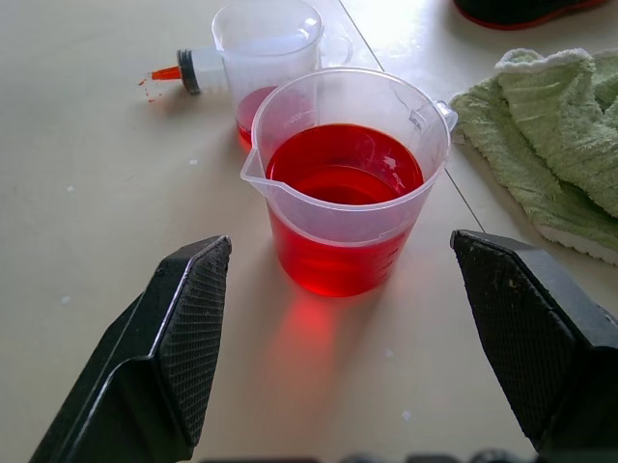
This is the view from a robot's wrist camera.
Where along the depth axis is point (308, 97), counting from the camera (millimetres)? 207 millimetres
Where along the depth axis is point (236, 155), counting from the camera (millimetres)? 308 millimetres
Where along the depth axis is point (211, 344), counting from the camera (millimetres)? 81 millimetres
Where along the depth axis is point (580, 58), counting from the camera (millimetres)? 265 millimetres
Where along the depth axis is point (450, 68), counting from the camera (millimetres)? 369 millimetres
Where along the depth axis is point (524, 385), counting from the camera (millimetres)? 70 millimetres
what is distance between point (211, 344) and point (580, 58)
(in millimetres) 318 millimetres
